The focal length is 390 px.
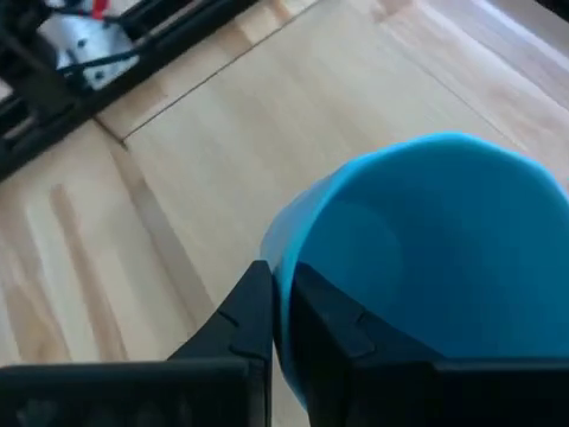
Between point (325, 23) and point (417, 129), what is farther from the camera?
point (325, 23)

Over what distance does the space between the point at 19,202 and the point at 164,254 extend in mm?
170

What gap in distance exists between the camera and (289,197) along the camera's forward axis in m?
0.24

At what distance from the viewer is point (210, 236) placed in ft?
0.81

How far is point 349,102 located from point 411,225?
0.14 metres

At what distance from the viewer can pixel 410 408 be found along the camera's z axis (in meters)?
0.04

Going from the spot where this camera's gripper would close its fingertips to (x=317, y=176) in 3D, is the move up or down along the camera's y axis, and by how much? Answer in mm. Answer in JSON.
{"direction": "up", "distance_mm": 41}

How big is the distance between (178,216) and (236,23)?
0.714 feet

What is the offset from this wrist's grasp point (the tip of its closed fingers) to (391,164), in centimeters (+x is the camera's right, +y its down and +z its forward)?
(3.2, -3.3, 1.4)

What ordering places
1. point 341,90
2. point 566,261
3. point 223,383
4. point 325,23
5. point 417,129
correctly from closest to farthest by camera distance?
point 223,383
point 566,261
point 417,129
point 341,90
point 325,23

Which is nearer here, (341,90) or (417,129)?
(417,129)

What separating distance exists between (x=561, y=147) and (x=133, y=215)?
1.037ft

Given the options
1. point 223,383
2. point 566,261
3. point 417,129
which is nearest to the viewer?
point 223,383

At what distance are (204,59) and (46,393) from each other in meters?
0.37

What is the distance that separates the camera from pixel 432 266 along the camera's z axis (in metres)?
0.15

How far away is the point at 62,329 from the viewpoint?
0.29 m

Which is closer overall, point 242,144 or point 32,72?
point 242,144

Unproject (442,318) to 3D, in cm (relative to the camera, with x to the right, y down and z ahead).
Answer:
(5.7, 3.8, 14.4)

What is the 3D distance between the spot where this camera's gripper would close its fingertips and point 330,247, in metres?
0.04

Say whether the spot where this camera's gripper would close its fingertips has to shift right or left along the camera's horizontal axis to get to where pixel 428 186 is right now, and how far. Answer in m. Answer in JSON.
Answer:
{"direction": "right", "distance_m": 0.047}

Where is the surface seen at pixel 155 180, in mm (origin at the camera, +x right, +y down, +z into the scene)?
(-91, -23, 267)

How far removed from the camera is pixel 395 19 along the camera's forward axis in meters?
0.33

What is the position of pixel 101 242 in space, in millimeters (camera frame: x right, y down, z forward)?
(-154, 24, 312)

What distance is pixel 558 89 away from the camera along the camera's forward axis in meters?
0.28

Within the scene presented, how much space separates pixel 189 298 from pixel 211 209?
0.08 metres

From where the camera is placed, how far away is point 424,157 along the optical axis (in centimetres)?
11.9

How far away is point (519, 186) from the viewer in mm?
119
